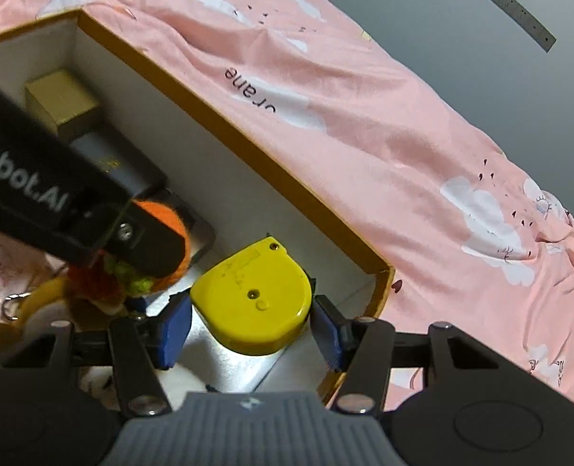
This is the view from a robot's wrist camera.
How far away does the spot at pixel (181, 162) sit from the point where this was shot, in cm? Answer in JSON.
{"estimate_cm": 23.4}
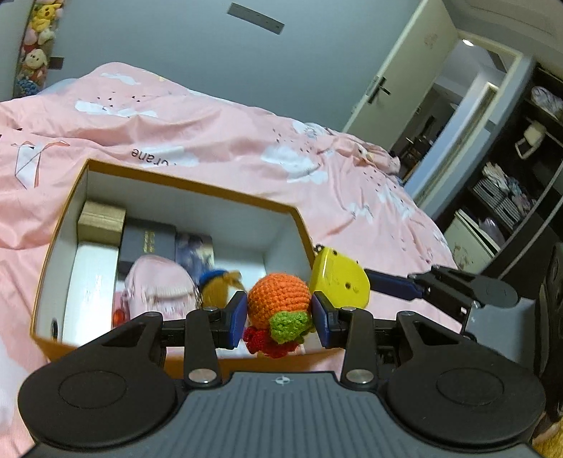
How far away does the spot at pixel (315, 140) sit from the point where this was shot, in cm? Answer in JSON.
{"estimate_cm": 106.8}
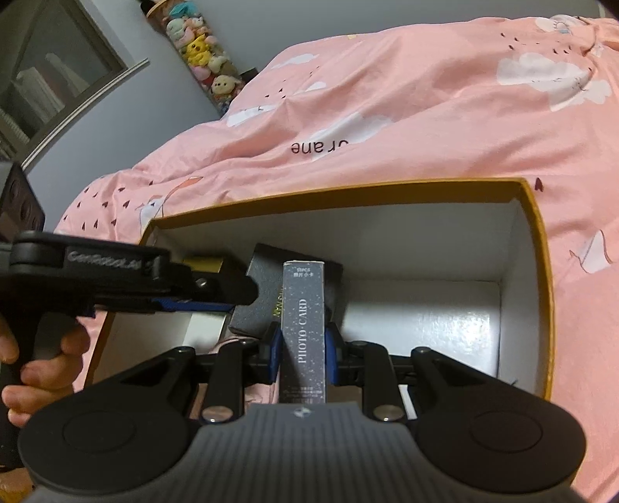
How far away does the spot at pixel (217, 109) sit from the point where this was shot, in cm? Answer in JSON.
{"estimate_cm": 184.5}
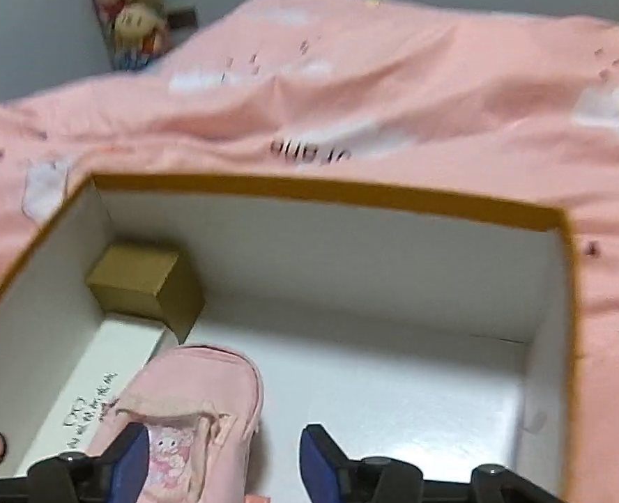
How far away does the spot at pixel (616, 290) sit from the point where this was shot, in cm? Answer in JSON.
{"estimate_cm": 33.9}
